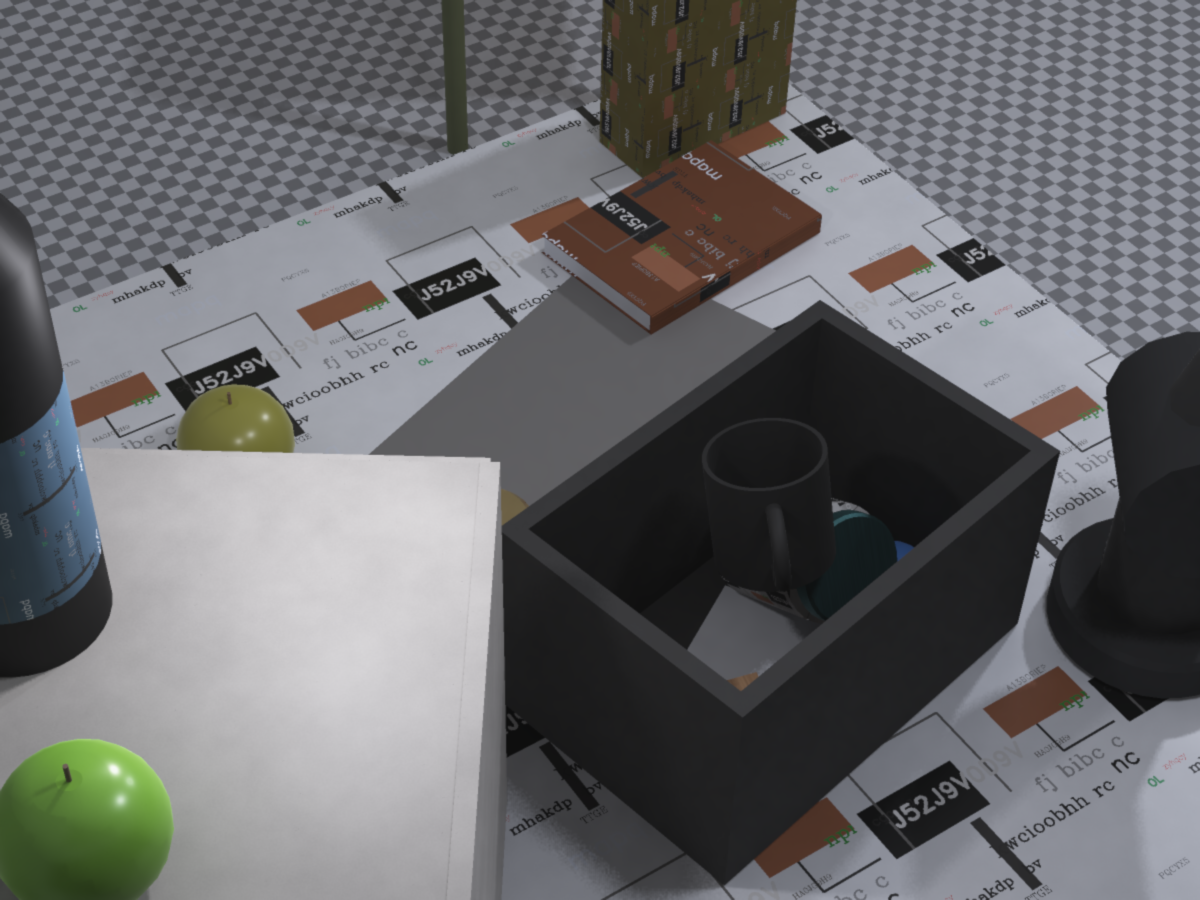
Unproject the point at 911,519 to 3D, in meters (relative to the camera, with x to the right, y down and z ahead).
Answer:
(0.215, 0.048, 1.477)

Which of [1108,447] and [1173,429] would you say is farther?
[1108,447]

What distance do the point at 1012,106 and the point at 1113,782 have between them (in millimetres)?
1717

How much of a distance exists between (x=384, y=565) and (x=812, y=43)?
6.835ft

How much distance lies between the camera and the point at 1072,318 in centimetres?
263.5

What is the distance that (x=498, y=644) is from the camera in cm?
118.0

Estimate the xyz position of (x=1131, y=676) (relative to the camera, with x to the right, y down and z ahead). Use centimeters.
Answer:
(35.3, 15.0, 141.8)

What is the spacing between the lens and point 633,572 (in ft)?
4.689

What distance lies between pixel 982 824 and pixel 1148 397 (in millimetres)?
290

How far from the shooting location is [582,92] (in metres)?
2.942

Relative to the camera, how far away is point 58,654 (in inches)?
40.86

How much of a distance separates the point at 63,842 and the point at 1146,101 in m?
2.367

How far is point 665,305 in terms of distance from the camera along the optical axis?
65.63 inches

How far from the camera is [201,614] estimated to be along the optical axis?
106.8cm

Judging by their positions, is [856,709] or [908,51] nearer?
[856,709]

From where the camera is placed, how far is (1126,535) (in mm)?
1334

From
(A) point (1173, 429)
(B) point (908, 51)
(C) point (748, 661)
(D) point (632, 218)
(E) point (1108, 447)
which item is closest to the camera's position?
(A) point (1173, 429)

